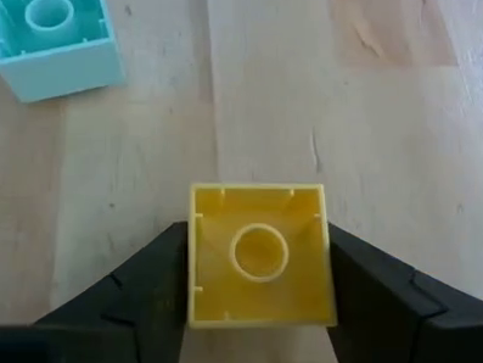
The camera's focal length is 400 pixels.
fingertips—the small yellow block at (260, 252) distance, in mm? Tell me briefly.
15 mm from the fingertips.
